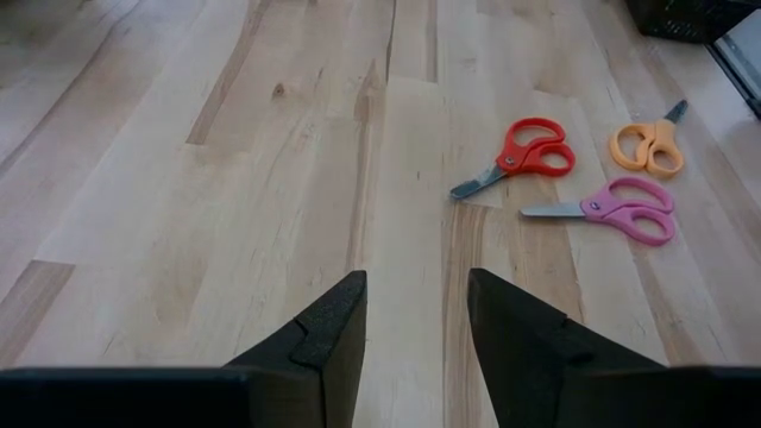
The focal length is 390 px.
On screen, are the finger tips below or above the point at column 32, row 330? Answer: In the camera image, the finger tips are above the point at column 32, row 330.
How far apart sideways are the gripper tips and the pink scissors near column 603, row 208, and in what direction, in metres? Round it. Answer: Approximately 0.14 metres right.
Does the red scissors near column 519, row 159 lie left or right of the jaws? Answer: Right, no doubt.
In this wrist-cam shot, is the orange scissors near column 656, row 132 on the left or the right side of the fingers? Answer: Pretty sure it's right.
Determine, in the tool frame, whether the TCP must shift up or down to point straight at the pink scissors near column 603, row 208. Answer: Shift down.
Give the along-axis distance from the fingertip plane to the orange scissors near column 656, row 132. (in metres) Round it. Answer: 0.23 metres ahead.
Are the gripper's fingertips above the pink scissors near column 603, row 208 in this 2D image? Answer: No.
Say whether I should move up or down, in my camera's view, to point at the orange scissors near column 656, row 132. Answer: Direction: up.
